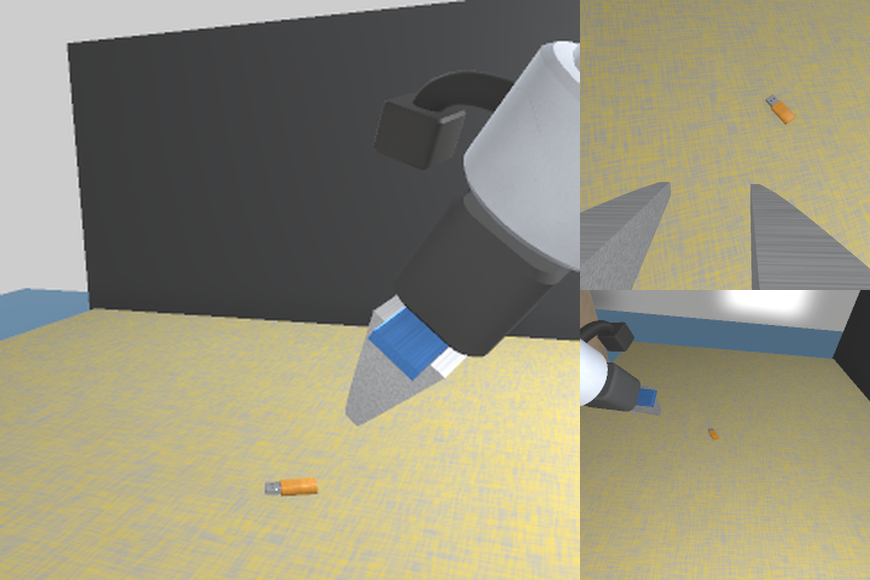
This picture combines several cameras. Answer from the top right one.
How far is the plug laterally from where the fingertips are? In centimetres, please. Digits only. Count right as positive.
6
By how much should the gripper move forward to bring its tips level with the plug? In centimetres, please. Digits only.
18
